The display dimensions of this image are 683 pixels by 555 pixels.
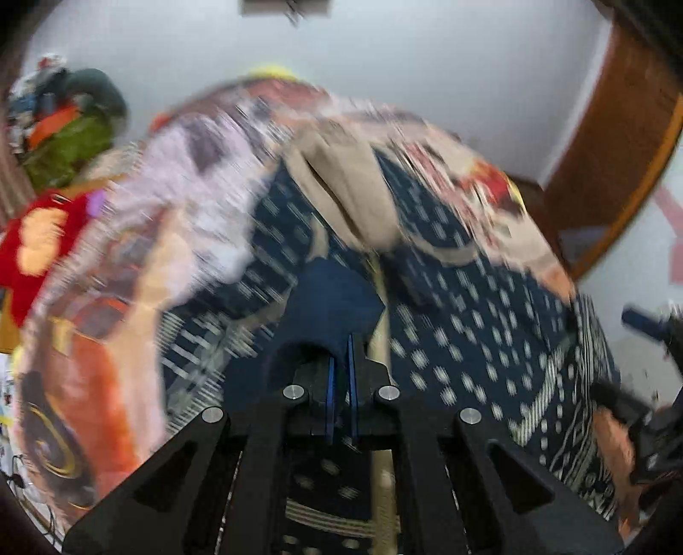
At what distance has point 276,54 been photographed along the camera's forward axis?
90.1 centimetres

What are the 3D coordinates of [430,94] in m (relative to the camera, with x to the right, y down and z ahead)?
(0.499, -1.018, 1.168)

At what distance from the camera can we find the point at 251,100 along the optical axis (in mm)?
457

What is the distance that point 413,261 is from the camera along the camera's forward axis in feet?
0.812

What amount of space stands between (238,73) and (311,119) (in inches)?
36.45

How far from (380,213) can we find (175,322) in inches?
9.78

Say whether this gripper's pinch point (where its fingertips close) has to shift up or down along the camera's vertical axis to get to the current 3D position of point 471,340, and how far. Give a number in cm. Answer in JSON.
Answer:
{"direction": "down", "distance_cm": 2.8}

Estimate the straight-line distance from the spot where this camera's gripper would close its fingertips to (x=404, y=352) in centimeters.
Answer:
11.3

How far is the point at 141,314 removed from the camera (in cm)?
23.5

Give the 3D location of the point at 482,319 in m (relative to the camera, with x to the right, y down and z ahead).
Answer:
(0.144, 0.046, 0.241)

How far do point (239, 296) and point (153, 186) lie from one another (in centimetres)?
28.3

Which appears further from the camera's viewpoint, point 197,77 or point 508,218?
point 197,77

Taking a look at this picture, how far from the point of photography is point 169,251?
10.75 inches

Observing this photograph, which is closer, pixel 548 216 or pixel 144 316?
pixel 144 316

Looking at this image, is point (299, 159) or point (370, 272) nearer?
point (370, 272)

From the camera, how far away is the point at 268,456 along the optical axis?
0.151ft

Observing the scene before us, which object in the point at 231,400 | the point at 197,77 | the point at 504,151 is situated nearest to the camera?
the point at 231,400

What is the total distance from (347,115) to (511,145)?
1655mm

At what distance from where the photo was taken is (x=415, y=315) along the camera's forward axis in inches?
9.57

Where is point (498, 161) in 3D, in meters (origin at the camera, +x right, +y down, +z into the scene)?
(1.159, -0.845, 1.574)

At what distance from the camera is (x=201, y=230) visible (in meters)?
0.284

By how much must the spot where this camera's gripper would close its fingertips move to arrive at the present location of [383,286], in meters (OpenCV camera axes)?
(0.039, -0.023, 0.122)

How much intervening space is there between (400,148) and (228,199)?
290 millimetres

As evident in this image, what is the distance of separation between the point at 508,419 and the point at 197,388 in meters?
0.292

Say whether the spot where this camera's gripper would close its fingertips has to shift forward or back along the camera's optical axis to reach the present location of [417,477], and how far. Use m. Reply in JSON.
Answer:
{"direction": "back", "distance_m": 0.090}

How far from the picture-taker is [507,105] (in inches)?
46.78

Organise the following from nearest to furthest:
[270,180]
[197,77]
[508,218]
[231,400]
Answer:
1. [231,400]
2. [270,180]
3. [508,218]
4. [197,77]
